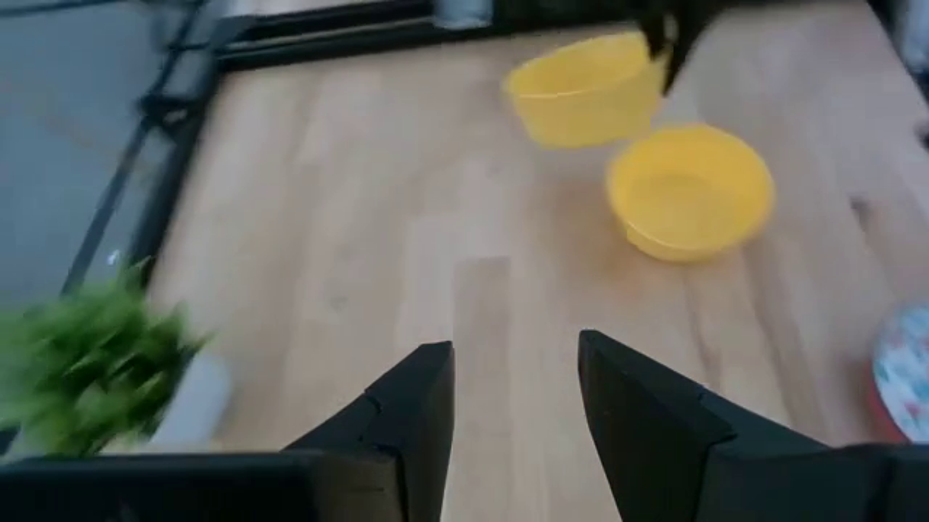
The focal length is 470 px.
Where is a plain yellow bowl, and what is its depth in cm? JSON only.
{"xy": [585, 92], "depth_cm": 29.8}
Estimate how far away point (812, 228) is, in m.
0.38
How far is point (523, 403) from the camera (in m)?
0.35
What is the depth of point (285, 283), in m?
0.43
